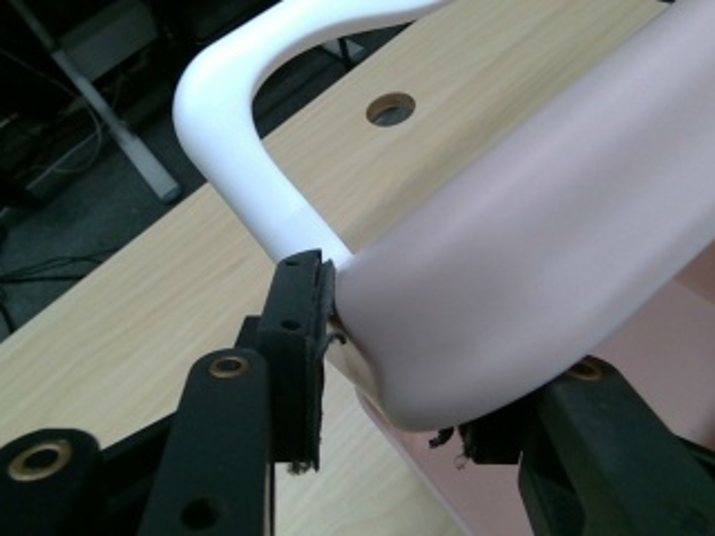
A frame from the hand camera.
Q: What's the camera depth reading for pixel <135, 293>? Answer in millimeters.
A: 433 millimetres
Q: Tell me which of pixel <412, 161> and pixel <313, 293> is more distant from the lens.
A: pixel <412, 161>
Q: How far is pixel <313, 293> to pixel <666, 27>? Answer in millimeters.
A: 81 millimetres
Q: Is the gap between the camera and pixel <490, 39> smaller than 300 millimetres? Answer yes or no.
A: no
